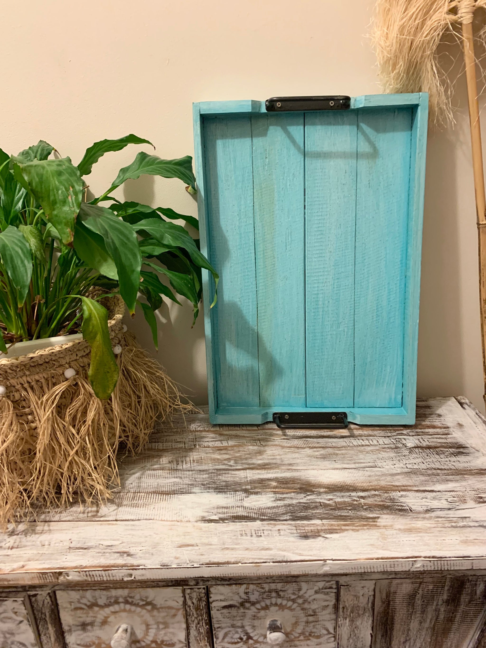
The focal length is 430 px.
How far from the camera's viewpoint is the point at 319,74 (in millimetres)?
893

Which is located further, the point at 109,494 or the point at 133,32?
the point at 133,32

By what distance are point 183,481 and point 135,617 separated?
21 cm

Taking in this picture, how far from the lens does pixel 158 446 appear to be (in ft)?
2.91

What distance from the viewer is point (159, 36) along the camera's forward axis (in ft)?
2.89

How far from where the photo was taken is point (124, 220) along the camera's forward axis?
0.86 m

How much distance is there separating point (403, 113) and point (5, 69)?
82cm

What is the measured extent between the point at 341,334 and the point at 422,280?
0.25 meters

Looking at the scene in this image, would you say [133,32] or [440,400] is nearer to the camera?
[133,32]

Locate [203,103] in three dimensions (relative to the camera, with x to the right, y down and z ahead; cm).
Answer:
(-7, -42, 81)

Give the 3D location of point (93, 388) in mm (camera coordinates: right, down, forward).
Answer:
(-223, 96, 646)

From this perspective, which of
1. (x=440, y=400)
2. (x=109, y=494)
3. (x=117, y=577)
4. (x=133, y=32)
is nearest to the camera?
(x=117, y=577)

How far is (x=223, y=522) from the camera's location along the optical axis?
0.67m

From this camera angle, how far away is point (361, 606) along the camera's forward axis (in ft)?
2.14

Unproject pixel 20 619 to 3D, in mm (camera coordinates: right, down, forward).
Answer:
(-331, 441, 645)

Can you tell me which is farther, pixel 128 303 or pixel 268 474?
pixel 268 474

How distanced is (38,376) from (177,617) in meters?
0.42

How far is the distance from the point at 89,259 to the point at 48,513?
426 millimetres

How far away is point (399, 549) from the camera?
0.61 m

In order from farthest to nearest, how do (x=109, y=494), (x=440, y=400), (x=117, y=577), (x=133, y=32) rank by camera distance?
(x=440, y=400) → (x=133, y=32) → (x=109, y=494) → (x=117, y=577)

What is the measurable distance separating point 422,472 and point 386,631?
10.1 inches

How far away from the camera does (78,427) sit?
72 cm

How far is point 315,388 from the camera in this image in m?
0.96
